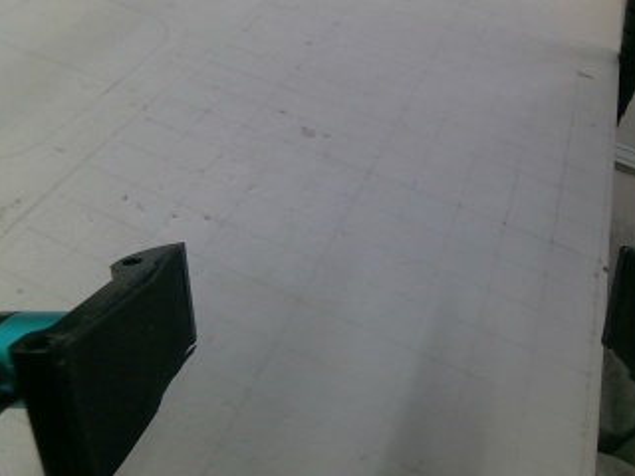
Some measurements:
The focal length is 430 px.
The camera is separated from pixel <550, 294> by 182mm.
Seen from the camera, pixel <425, 451> lies at a depth of 146mm.
Comparing how far pixel <205, 417> and pixel <292, 288> are from the camera, the nearer is pixel <205, 417>.
From where the picture was taken, pixel <348, 141> is about 231mm away.
The range from the camera to pixel <626, 300> is 85mm.
In camera coordinates, pixel <203, 336> has a depth of 168mm.
